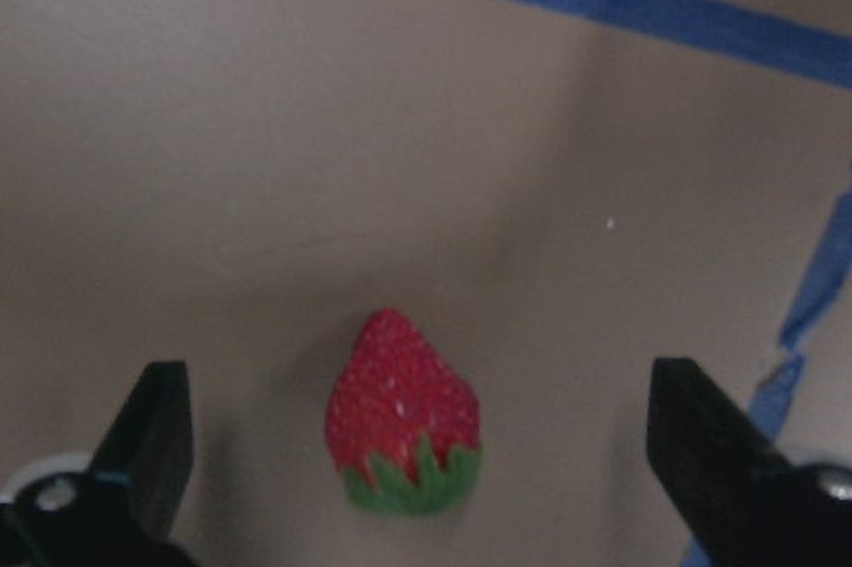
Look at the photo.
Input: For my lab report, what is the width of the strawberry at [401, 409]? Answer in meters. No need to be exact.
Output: That'd be about 0.03 m.
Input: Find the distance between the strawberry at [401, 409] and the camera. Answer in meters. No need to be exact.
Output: It's about 0.15 m away.
